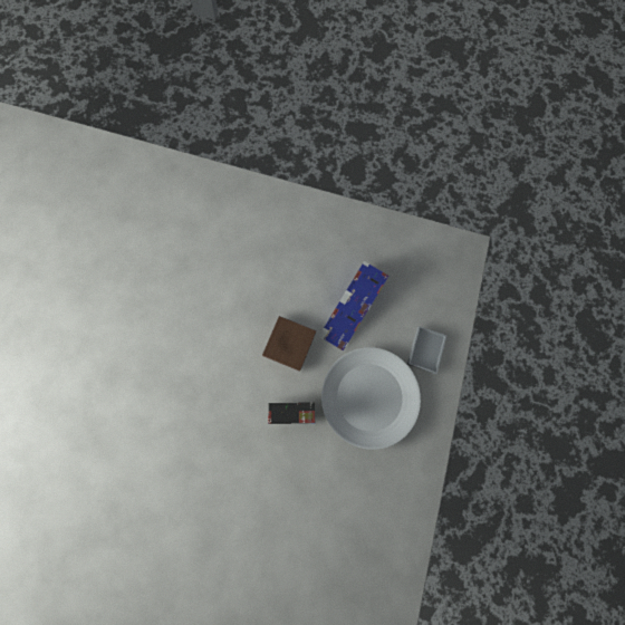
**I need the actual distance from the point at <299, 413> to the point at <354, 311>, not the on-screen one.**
7 inches

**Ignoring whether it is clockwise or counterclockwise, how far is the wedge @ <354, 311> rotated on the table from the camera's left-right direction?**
59 degrees

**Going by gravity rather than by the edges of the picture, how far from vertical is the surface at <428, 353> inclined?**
90 degrees

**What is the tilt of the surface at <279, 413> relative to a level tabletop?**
0 degrees

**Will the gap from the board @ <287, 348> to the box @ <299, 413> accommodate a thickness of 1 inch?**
yes

